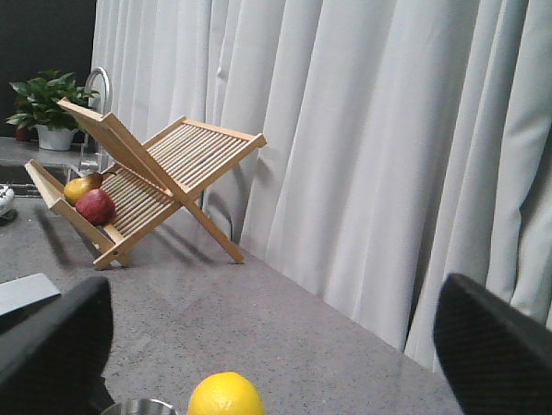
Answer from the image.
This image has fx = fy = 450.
Q1. how far left right up down to get on the lemon at pixel 224,394
Measure in cm. Round it. Reply in plain English.
A1. Go 5 cm to the left and 23 cm down.

Q2. how far do I still have to push forward to be even with the lemon at pixel 224,394
Measure in cm. Round it. Reply in plain English.
A2. That'd be 19 cm.

